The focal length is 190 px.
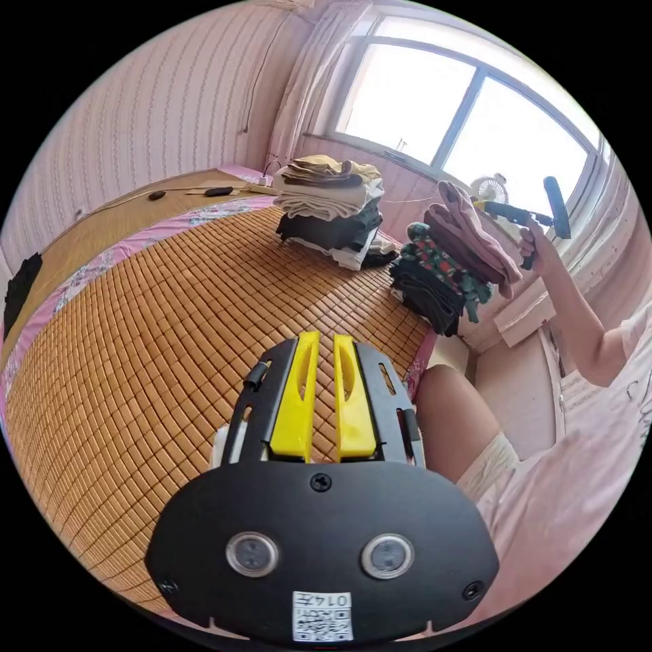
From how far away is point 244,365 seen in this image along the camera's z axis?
34.6cm

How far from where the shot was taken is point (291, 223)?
1.805 ft

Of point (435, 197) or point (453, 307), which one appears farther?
point (435, 197)

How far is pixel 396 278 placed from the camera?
1.901 feet

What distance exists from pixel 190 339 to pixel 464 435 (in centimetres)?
60.7

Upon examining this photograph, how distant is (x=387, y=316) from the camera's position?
0.540 meters

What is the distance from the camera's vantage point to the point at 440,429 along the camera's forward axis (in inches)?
13.59

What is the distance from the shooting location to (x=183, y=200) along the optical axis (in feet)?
2.227

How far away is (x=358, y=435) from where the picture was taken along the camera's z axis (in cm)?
6.5

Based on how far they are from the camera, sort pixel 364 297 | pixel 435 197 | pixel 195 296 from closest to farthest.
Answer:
pixel 195 296 → pixel 364 297 → pixel 435 197

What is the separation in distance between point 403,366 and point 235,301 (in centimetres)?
44.4

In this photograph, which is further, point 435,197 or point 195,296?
point 435,197

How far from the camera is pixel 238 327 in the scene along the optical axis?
389 millimetres

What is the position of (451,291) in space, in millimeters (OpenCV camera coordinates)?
(372, -124, 499)

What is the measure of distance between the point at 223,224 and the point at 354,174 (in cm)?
52.3

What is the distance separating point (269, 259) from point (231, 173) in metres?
1.212

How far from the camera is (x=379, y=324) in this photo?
512 millimetres

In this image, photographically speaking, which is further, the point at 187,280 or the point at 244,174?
the point at 244,174

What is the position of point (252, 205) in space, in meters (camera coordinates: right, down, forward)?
(-0.362, -0.606, 0.754)

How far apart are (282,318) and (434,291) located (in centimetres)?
44.0

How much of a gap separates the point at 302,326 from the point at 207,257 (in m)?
0.379

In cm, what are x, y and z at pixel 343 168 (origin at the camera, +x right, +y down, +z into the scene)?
(4.2, -44.4, 40.6)

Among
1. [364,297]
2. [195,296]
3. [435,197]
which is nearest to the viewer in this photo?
[195,296]
